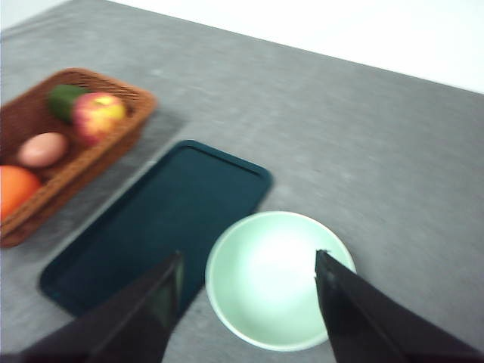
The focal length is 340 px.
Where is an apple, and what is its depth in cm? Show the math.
Position in the image: (98, 111)
Endpoints: (76, 129), (115, 97)
Size in pixels = √((115 - 76)² + (129 - 97)²) = 50 px
Real size ≈ 6.9 cm
Distance from the camera = focal length × real size / size in pixels = 340 × 6.9 / 50 = 46.9 cm
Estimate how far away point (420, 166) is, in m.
0.475
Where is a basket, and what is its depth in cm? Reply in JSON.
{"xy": [27, 117], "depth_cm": 50.4}
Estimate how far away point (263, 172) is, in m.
0.465
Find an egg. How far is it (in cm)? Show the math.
Position in the image: (44, 149)
Endpoints: (38, 134), (46, 166)
Size in pixels = √((46 - 38)² + (166 - 134)²) = 33 px
Real size ≈ 4.4 cm
Distance from the camera = focal length × real size / size in pixels = 340 × 4.4 / 33 = 45.3 cm
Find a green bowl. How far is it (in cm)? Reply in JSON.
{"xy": [259, 272], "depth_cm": 38.3}
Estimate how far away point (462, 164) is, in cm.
47.6
